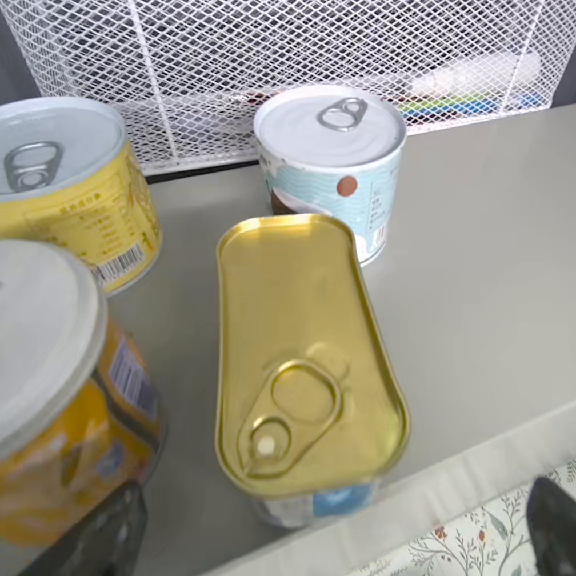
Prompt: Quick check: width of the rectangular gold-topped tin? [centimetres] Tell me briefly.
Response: Around 5.2 centimeters, I'd say.

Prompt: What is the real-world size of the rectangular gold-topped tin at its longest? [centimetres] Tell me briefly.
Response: Somewhere around 9.9 centimeters.

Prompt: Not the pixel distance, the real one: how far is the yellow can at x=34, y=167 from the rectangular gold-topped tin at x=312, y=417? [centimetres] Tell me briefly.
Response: Close to 14.8 centimeters.

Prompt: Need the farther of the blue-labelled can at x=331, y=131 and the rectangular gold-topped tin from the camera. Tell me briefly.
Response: The blue-labelled can is deeper.

